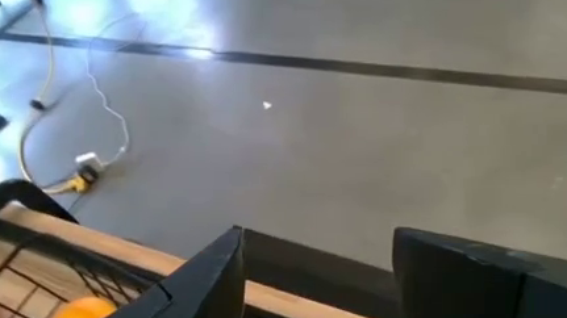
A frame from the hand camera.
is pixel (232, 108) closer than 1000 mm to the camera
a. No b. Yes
a.
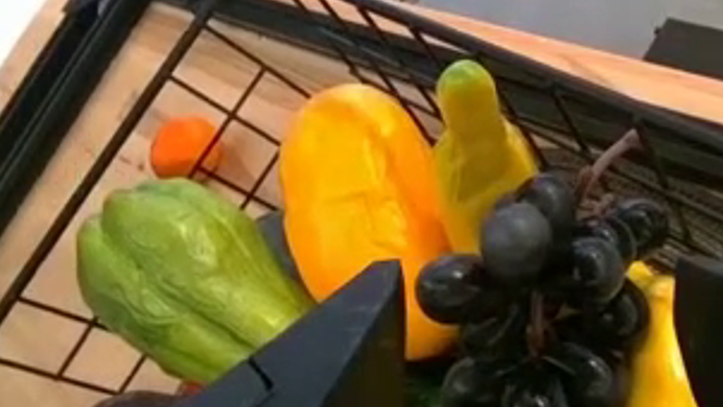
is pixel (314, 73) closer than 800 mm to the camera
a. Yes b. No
a.
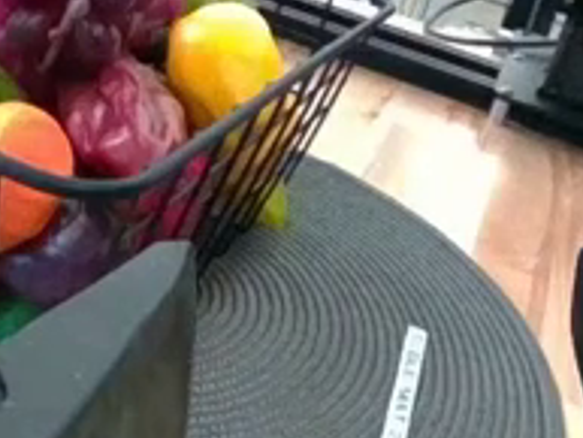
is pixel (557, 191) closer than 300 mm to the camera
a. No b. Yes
a.
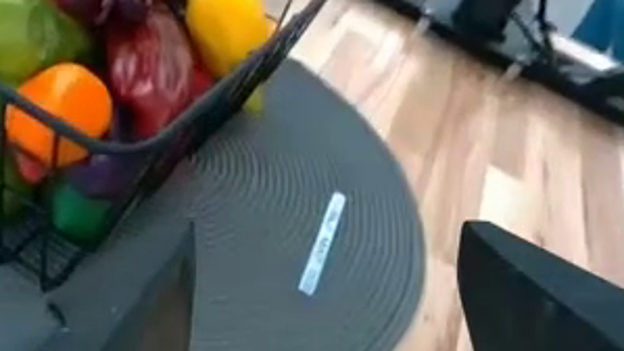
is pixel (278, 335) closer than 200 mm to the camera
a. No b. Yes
a.
